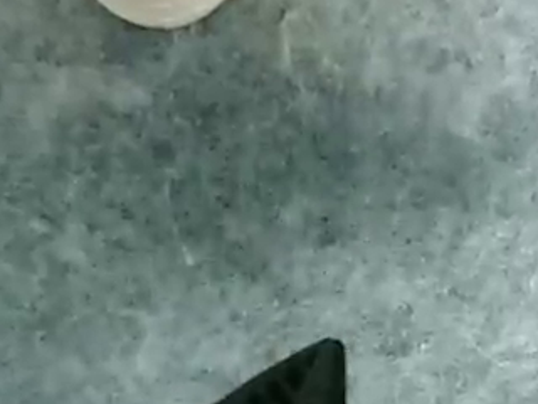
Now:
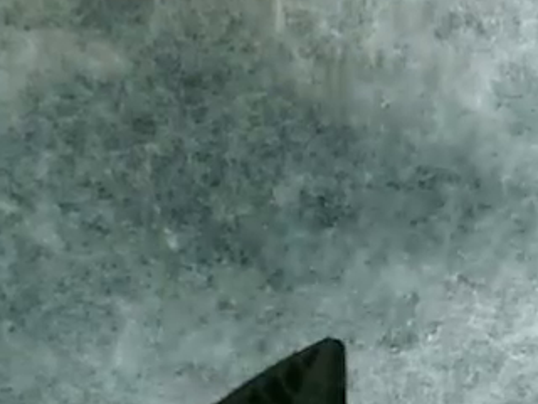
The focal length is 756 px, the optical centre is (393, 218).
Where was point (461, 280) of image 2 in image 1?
[451, 293]
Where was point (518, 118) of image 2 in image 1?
[503, 145]
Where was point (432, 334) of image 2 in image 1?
[425, 342]
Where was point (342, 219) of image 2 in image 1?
[343, 238]
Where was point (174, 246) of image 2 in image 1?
[190, 263]
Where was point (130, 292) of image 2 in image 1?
[151, 304]
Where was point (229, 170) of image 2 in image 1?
[240, 193]
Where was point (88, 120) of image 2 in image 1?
[112, 147]
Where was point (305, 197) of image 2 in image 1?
[309, 218]
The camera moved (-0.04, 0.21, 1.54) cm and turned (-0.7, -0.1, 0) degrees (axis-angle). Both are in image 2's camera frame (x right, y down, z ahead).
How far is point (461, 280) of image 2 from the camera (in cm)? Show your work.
Match in image 1: (451, 293)
Lens distortion: small
Corrected for the turn = (451, 293) rotated by (0.7, 0.1, 0) degrees = (452, 284)
Disparity in x = 452 - 461 = -9 px, too small to triangulate
Depth ≈ 16.0 cm
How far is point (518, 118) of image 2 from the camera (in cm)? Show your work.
Match in image 1: (503, 145)
Lens distortion: small
Corrected for the turn = (503, 145) rotated by (0.7, 0.1, 0) degrees = (504, 136)
Disparity in y = 136 - 118 = 18 px
Pixels from centre = 136 - 218 = -82 px
Depth = (focal length · move down - pixels from centre · move ahead) / disparity = (756 · 0.21 - (-82) · 1.54) / 18 = (158.76 - (-126.28)) / 18 = 285.04 / 18 = 15.8 cm
